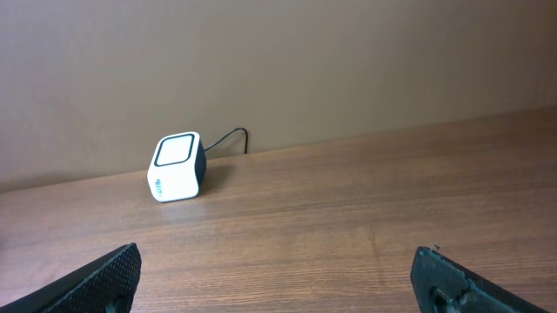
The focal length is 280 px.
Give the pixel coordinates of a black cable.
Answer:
(246,141)

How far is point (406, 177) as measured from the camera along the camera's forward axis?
0.441m

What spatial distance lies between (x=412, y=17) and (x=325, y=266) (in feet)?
1.525

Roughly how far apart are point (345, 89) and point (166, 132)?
0.404 metres

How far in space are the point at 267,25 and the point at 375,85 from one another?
0.796 ft

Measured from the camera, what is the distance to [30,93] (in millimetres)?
618

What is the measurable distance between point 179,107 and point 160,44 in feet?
0.425

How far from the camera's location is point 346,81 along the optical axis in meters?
0.567

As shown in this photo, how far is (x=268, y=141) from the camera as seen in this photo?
0.635 m

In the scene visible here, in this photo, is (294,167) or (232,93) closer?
(294,167)

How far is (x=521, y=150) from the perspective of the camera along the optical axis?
44.6cm

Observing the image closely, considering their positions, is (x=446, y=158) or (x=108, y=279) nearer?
(x=108, y=279)

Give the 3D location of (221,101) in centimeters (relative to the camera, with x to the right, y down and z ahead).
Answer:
(-11.6, -11.6, 60.1)

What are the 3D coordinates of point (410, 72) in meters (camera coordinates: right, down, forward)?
(0.264, -0.163, 0.552)

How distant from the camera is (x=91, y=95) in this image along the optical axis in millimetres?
612

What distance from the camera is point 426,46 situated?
0.530 metres

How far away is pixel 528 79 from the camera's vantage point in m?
0.543

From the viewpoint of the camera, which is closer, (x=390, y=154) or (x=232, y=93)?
(x=390, y=154)

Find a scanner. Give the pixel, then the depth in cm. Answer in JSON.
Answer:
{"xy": [177, 167], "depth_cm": 50.0}
